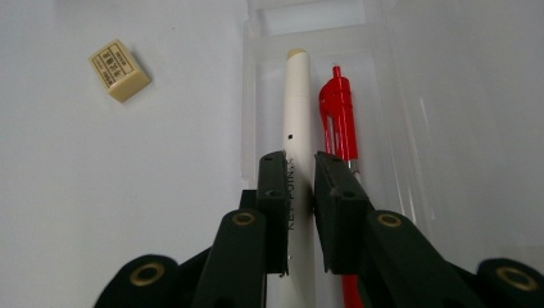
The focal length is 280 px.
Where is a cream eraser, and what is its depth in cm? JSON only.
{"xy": [119, 69], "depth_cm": 16.2}
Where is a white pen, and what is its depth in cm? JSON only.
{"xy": [297, 109], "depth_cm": 9.9}
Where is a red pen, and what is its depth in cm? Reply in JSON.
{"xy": [336, 112], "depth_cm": 13.4}
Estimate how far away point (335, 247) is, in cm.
7.2
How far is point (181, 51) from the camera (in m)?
0.176
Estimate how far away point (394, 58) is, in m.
0.151
